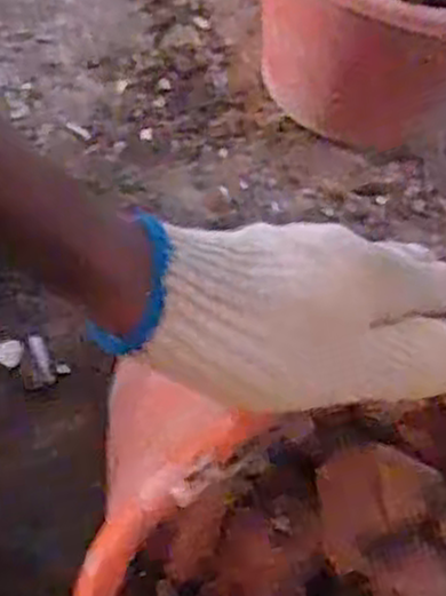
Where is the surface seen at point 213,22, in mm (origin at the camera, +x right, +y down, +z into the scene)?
(-9, -240, 818)

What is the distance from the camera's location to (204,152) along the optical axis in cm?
74.0

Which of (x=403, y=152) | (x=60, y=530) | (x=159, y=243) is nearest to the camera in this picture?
(x=159, y=243)

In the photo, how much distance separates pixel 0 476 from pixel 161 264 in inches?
11.42

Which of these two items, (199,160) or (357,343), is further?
(199,160)

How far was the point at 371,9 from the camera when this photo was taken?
58.9 centimetres

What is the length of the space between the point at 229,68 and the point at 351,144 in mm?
132

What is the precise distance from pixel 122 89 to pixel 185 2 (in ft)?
0.394

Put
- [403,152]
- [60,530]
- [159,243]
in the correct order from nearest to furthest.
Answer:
[159,243] < [60,530] < [403,152]

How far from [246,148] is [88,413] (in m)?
0.275

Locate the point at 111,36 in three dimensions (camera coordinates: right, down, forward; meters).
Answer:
(-0.097, -0.226, 0.807)

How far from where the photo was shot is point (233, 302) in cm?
33.5

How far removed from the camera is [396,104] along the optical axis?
2.390 ft

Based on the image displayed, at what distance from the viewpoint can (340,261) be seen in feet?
1.176

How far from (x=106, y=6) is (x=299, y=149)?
0.232 meters

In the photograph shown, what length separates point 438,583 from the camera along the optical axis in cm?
39.6

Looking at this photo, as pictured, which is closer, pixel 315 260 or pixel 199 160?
pixel 315 260

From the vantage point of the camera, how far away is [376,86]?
0.698 m

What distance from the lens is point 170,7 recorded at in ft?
2.717

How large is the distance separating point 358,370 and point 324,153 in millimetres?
418

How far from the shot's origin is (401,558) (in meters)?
0.410

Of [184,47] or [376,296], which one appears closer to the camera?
[376,296]

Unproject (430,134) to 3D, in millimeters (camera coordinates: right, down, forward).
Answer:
(163, -128, 734)
